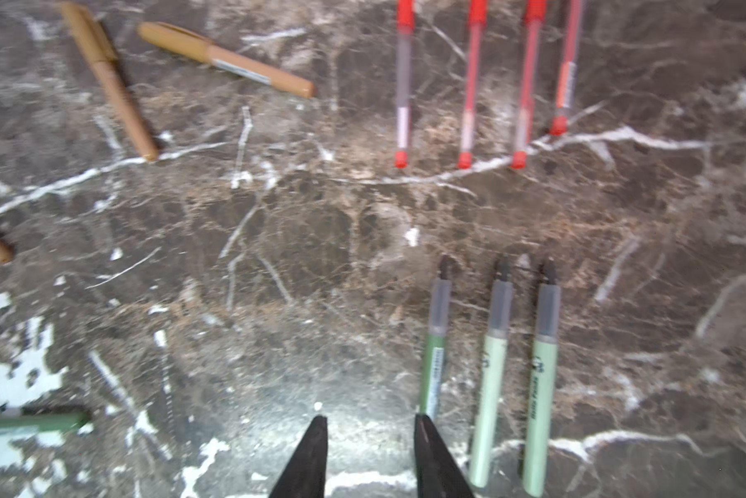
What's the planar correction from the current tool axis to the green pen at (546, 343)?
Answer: Right: 10.1 cm, down: 2.6 cm.
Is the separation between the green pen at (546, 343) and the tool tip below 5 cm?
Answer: No.
